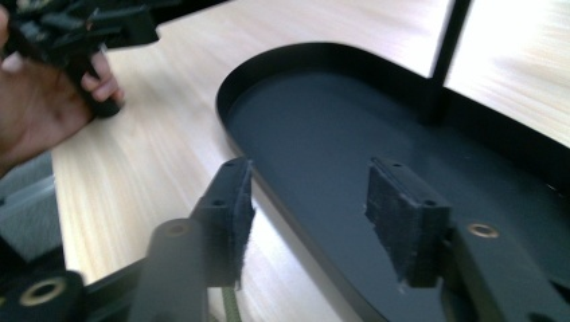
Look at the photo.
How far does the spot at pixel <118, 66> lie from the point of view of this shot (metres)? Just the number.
0.366
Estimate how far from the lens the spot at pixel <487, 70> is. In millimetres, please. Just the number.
285
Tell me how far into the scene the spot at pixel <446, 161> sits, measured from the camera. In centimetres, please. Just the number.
20.8
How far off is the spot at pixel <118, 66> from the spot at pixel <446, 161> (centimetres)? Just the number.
38.1
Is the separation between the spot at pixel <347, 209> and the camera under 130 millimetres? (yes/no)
No
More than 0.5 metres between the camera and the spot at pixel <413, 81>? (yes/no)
No
